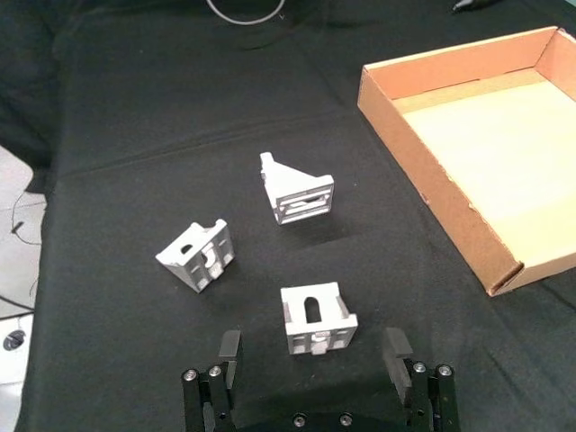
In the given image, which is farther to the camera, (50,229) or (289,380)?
(50,229)

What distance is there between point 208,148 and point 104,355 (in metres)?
0.17

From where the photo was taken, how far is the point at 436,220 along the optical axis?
25.4 centimetres

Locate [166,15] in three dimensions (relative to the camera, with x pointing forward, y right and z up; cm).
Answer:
(41.8, -14.3, 23.9)

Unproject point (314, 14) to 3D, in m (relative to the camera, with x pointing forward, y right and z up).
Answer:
(0.419, 0.032, 0.240)

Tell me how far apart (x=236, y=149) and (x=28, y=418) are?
217 millimetres

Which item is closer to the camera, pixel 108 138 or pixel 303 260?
pixel 303 260

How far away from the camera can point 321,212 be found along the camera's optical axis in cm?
25.6

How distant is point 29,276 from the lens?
1.00 meters

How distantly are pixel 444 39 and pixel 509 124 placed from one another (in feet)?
0.47

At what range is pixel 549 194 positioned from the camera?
0.881 feet

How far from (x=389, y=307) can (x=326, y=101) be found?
19.9 centimetres

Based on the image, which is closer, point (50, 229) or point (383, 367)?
point (383, 367)

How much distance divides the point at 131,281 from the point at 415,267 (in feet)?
0.61

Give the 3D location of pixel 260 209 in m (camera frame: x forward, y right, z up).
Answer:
(0.261, -0.020, 0.005)

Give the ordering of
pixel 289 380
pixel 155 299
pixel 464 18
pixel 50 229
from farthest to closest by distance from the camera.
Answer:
pixel 464 18 > pixel 50 229 > pixel 155 299 > pixel 289 380

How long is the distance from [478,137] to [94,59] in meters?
0.39

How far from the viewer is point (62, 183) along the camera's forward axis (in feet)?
0.91

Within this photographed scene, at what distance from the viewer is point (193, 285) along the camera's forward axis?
216 mm

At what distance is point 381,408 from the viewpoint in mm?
188

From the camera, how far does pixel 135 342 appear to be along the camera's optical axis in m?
0.21

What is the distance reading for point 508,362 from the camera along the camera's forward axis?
20.1cm

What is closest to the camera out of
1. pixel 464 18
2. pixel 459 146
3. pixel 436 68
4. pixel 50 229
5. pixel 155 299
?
pixel 155 299
